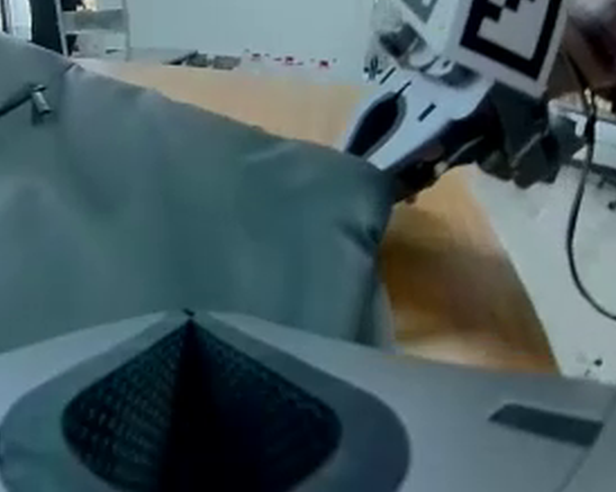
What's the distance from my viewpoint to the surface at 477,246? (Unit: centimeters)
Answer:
32.6
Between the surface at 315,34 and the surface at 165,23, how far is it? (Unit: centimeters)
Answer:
130.2
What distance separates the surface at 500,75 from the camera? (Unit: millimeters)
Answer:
141
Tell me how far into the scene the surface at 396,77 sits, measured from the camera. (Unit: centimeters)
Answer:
21.7
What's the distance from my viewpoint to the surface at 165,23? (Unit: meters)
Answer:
2.259
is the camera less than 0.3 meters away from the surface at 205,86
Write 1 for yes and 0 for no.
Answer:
0
